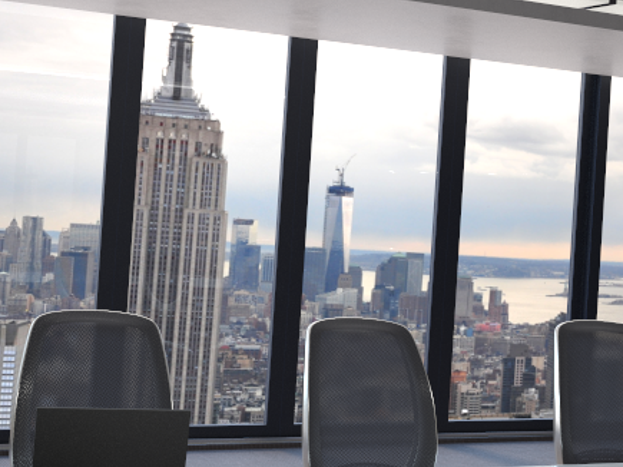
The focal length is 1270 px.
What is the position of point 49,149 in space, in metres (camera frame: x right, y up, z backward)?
(-1.52, 0.49, -7.31)

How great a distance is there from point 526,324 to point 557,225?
729 millimetres

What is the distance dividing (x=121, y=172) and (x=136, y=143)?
0.20m

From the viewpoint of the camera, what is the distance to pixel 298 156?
801cm

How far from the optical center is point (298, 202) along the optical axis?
26.3ft

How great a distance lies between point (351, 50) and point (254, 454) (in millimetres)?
2618

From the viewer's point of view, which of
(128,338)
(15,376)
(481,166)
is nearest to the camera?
(128,338)

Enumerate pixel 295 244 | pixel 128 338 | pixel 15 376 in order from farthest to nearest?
1. pixel 295 244
2. pixel 15 376
3. pixel 128 338

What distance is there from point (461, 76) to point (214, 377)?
8.54ft

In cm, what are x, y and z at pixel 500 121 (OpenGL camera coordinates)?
(129, 77, -868)

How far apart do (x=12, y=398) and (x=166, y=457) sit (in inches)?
175

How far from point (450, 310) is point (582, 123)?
1667mm

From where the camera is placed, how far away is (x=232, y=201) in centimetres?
784

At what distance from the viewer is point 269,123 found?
26.0 feet

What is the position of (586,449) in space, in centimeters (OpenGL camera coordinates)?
(100, -78, -466)

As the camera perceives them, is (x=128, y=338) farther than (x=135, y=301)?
No

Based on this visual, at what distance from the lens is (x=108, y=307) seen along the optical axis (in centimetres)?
750

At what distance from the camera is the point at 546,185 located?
29.1 feet

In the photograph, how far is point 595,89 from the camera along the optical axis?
29.5ft

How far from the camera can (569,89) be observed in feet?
29.3

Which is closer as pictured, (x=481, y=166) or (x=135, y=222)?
(x=135, y=222)

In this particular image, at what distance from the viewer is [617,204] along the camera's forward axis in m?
9.09

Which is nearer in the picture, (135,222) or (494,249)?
(135,222)
